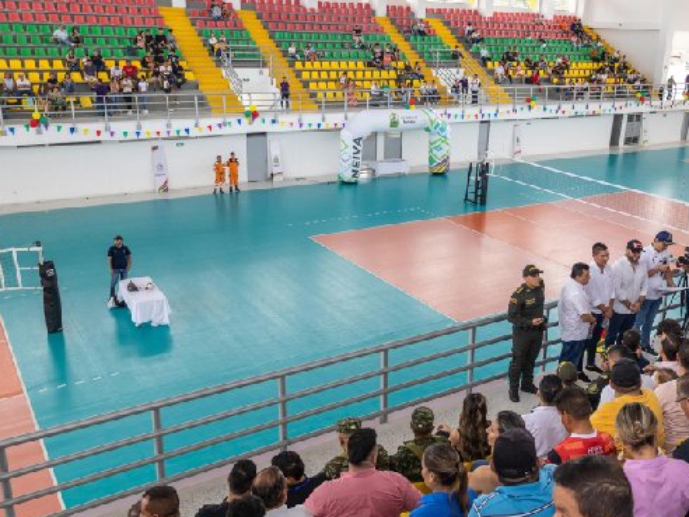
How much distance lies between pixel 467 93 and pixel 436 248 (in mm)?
12579

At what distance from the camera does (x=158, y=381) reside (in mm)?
11034

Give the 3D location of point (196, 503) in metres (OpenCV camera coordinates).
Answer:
(-1.38, 2.31, 6.72)

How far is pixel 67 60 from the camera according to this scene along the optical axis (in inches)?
908

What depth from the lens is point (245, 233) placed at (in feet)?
62.0

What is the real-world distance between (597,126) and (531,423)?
30.3m

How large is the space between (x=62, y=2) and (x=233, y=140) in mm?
8179

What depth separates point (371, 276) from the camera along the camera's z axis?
15649 mm

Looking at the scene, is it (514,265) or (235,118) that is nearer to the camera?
(514,265)

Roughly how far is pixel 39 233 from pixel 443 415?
1401 centimetres

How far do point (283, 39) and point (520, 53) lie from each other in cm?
1231

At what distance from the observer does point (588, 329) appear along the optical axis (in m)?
8.62

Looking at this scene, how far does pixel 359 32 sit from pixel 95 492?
25722 mm

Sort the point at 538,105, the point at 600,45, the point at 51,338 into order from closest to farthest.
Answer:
the point at 51,338 → the point at 538,105 → the point at 600,45

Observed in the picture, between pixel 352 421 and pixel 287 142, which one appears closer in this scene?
pixel 352 421

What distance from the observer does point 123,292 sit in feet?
43.7

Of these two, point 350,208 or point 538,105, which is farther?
point 538,105

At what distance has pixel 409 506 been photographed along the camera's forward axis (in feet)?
15.4

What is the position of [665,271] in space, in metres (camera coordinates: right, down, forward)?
(4.61, 0.18, 9.59)

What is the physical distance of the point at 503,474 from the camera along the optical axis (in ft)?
11.3

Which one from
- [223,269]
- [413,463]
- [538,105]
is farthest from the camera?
[538,105]

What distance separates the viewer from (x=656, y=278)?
9641 mm

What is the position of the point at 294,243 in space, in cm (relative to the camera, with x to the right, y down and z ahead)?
(-124, -39, 1805)
